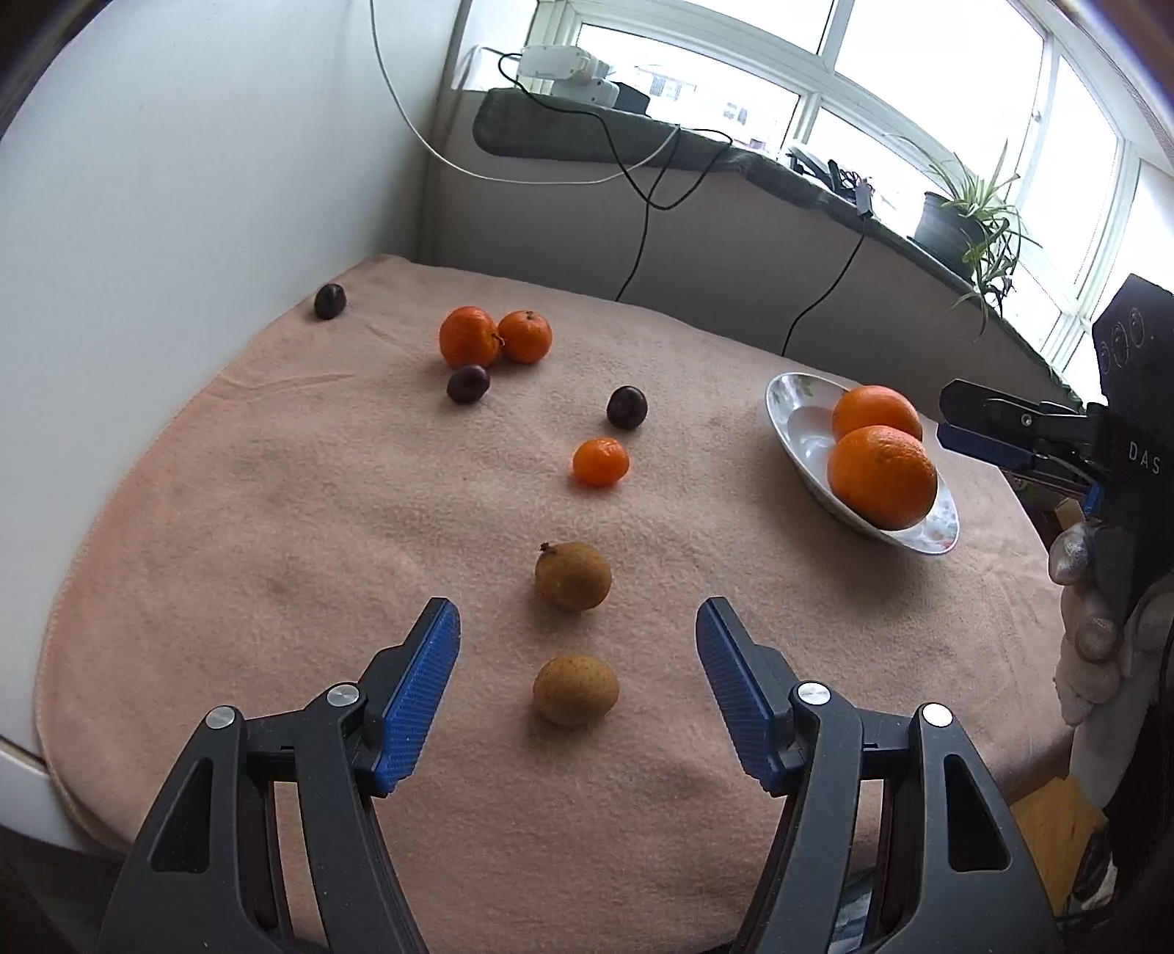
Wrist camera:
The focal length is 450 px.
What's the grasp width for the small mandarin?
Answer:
2.9 cm
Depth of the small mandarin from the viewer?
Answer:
21.8 cm
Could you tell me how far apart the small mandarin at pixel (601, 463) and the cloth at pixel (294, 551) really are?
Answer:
14.5 cm
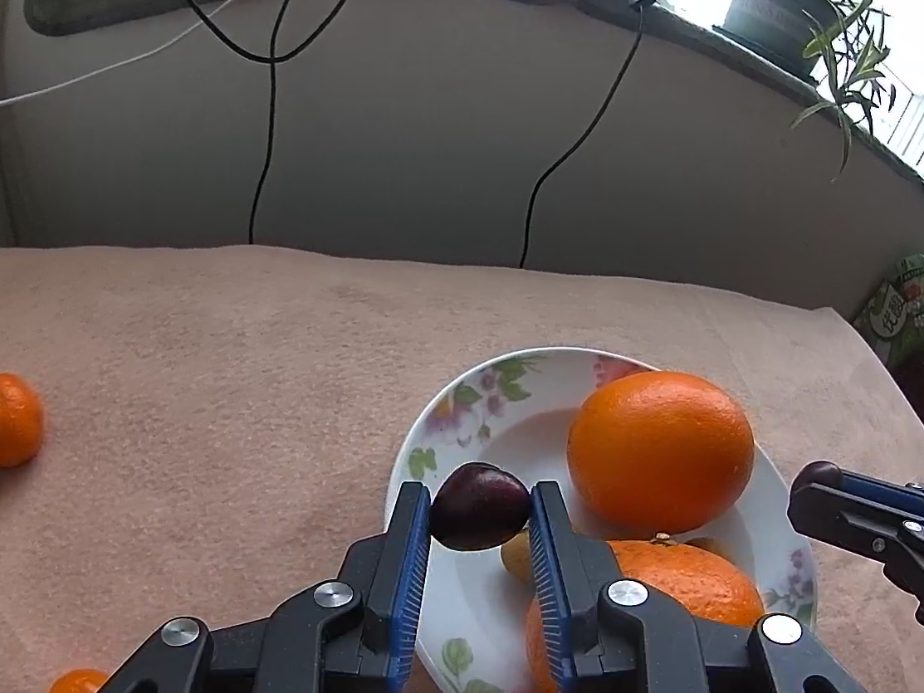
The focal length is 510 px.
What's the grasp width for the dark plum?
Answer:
2.1 cm
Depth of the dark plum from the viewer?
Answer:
11.1 cm
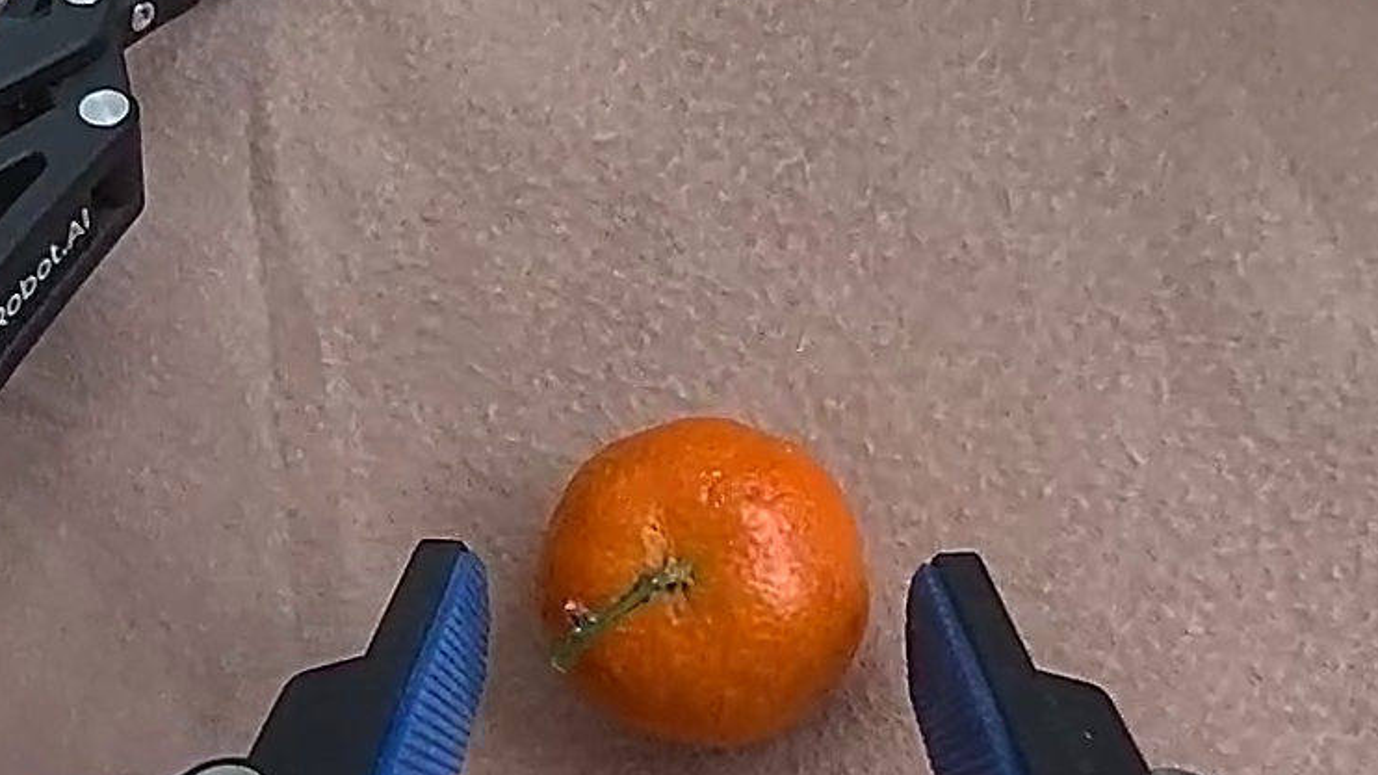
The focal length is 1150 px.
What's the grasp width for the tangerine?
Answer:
3.6 cm
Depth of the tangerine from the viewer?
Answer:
11.2 cm
